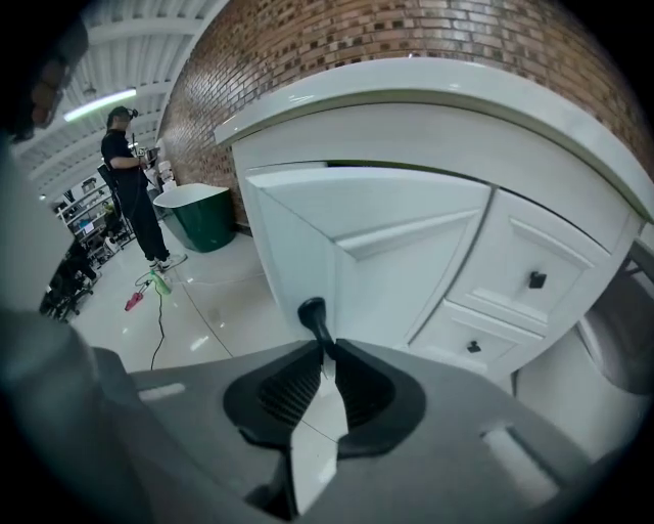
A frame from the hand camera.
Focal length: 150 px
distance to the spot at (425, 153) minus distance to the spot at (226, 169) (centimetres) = -99.3
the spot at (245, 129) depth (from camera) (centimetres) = 26.1
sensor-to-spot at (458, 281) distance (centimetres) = 23.5
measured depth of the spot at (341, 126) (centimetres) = 20.6
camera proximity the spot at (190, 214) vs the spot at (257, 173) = spot at (257, 173)
